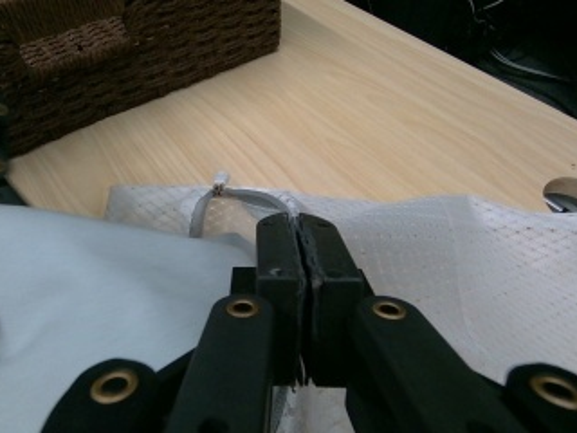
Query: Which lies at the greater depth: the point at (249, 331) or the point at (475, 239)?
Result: the point at (475, 239)
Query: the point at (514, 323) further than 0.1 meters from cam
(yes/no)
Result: yes
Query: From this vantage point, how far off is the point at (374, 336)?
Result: 0.064 meters
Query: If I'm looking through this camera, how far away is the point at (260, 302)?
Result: 0.072 meters
